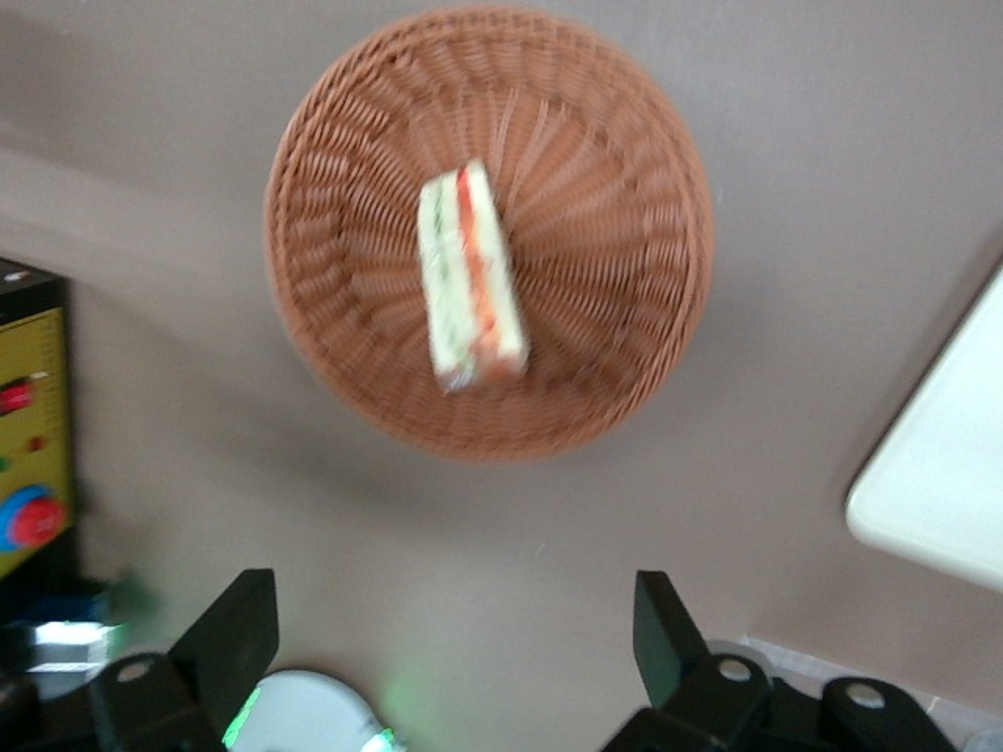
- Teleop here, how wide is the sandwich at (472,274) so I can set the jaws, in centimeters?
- 5.4 centimeters
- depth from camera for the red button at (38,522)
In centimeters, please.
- 51.4 centimeters
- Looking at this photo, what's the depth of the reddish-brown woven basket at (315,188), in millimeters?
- 412 millimeters
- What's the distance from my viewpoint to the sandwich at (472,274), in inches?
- 14.2 inches
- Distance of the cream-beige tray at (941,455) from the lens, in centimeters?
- 45.8 centimeters
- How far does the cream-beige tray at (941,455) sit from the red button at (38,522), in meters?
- 0.733 meters
